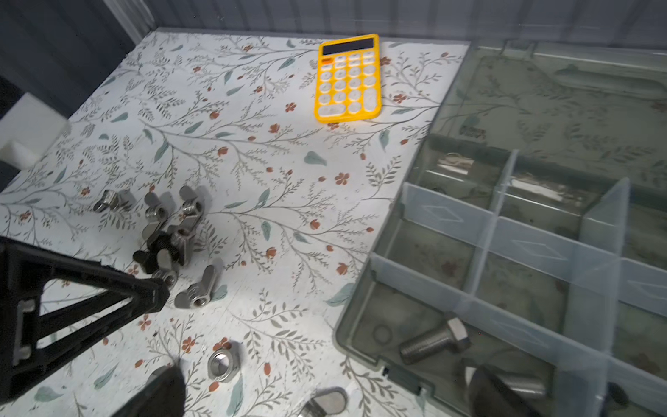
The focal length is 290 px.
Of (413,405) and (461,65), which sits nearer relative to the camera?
(413,405)

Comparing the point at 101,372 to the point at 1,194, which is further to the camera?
the point at 1,194

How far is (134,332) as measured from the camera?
0.278 m

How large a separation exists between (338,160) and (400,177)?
0.076m

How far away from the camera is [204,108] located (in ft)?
1.419

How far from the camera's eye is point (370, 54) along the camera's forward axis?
0.398 metres

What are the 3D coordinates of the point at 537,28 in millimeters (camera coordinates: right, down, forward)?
(271, -222, 393)

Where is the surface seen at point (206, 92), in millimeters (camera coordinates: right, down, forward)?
(-201, -171, 453)

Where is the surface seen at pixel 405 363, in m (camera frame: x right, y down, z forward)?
(0.056, 0.113, 0.219)

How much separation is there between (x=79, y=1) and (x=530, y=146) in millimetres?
777

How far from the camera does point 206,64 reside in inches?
19.37

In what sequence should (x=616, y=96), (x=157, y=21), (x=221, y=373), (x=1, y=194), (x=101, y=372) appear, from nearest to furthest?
(x=221, y=373) → (x=101, y=372) → (x=616, y=96) → (x=1, y=194) → (x=157, y=21)

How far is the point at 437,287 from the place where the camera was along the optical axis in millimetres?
200

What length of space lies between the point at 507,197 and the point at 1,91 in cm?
36.0

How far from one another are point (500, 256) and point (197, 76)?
1.636 ft

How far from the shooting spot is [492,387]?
0.085 m

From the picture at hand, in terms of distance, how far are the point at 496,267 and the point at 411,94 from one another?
22.5 centimetres

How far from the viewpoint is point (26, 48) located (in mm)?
479

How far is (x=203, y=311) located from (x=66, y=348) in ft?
0.447

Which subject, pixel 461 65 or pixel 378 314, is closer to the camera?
pixel 378 314

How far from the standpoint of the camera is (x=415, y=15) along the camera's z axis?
0.434 m

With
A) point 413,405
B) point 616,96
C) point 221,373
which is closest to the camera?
point 413,405

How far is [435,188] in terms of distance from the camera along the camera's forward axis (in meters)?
0.297
